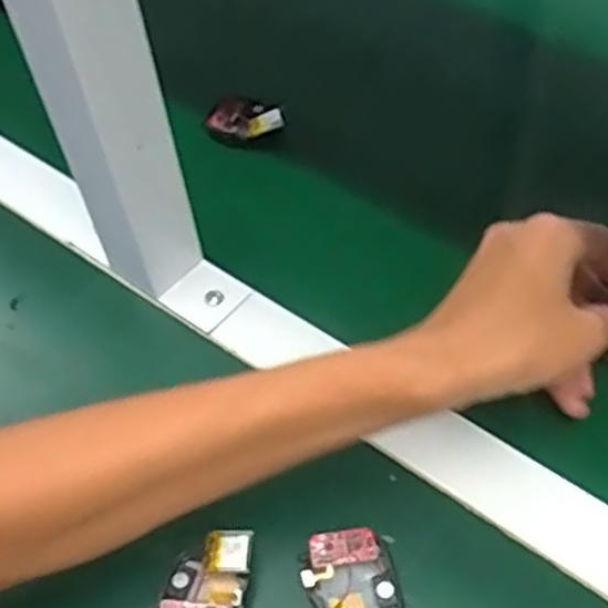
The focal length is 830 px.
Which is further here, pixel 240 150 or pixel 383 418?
pixel 240 150

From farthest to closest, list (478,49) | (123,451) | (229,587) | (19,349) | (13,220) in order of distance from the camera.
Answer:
(478,49)
(13,220)
(19,349)
(229,587)
(123,451)

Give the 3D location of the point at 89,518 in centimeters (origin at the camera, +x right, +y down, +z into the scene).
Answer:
(-8.5, 8.5, 32.7)

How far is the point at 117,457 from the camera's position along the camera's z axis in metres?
0.324

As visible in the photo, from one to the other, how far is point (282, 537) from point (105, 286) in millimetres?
197

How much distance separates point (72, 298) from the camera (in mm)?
498

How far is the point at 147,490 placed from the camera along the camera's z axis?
0.333 metres

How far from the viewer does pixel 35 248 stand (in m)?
0.521

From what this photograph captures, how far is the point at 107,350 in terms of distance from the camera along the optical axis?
1.590 ft

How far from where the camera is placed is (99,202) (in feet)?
1.491

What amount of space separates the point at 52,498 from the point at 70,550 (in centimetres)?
3.1

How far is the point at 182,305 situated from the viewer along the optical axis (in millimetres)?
481

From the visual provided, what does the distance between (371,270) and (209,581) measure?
0.897 feet

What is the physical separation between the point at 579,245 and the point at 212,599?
0.236 m

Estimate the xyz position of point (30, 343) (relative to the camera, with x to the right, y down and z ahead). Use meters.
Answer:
(-0.156, 0.023, 0.482)

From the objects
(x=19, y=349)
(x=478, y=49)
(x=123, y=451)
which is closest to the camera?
(x=123, y=451)

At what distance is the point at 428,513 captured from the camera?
39.4cm

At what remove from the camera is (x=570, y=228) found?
39.1cm

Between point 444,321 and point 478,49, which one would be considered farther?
point 478,49

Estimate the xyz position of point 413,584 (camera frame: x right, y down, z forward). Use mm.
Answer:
(51, 129, 374)

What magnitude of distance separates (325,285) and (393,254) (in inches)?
2.06

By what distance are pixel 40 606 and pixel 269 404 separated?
0.155 meters
